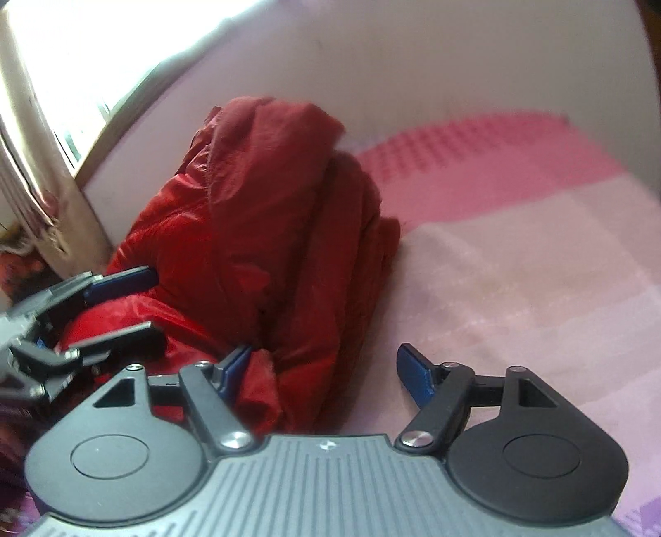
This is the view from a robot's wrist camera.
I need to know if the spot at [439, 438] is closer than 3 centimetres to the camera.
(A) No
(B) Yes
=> A
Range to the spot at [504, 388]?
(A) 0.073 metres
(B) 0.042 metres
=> A
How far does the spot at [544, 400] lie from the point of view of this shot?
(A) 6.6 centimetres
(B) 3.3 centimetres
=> A
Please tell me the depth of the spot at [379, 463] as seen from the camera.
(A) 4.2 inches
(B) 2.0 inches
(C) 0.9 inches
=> B
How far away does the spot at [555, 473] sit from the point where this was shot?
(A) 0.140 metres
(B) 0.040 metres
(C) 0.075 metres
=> B
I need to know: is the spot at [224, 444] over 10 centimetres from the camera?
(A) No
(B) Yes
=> A
